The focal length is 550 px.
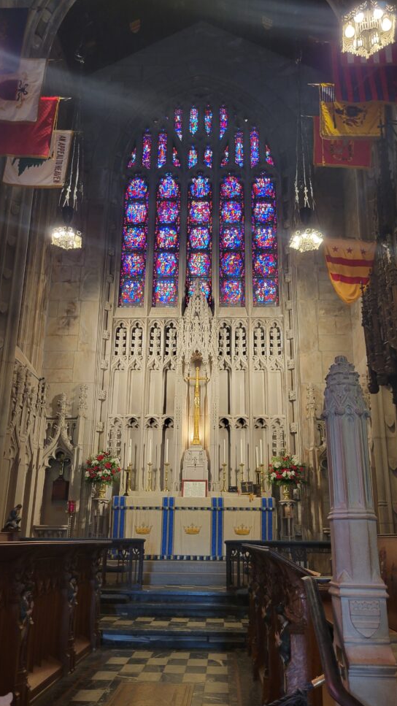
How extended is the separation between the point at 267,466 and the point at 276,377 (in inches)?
87.9

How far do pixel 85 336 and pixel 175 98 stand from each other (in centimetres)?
777

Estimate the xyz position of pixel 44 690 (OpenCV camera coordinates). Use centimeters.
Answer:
(-124, 271, 438)

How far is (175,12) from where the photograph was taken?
50.5 feet

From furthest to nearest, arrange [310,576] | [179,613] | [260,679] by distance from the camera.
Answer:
[179,613] > [260,679] > [310,576]

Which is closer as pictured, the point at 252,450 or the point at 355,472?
the point at 355,472

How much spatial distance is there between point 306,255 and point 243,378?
359 centimetres

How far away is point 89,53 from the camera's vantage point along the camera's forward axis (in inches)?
603

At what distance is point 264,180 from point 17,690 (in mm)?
14305

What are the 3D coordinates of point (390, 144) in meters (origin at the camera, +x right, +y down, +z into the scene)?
(3.47, -3.76, 9.93)

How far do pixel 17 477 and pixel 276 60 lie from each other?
1314cm

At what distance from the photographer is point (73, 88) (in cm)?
1561

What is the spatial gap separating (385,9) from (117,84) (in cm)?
1038

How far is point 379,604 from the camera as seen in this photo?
9.10ft

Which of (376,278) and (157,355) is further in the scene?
(157,355)

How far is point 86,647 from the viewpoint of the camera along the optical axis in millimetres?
5730

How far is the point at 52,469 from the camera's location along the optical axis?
13.0m

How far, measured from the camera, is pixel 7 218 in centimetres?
1050

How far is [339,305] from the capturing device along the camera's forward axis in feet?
44.9

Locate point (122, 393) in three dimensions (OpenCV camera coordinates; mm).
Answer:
(-1892, 1008, 13757)

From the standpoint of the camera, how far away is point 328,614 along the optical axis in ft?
13.7

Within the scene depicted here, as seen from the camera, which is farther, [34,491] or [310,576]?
[34,491]

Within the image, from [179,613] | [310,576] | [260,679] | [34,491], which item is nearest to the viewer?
[310,576]
